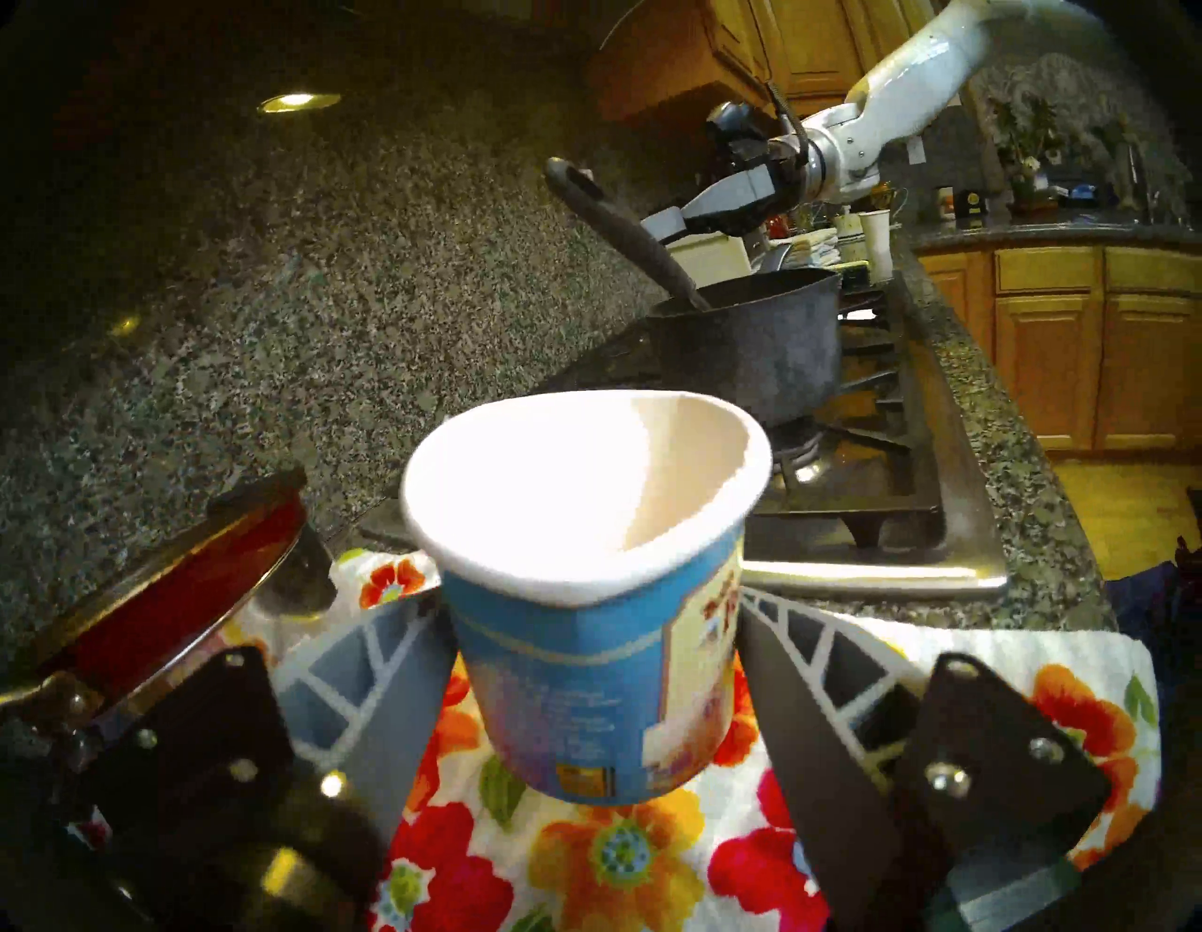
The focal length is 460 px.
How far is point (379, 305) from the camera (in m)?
0.526
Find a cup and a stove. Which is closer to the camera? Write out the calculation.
Cup: pixel (578, 519), depth ≈ 14.3 cm
Stove: pixel (874, 506), depth ≈ 22.3 cm
Compare the depths: 14.3 < 22.3
Closer to the camera: cup
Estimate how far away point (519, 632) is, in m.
0.075
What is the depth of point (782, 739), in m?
0.079
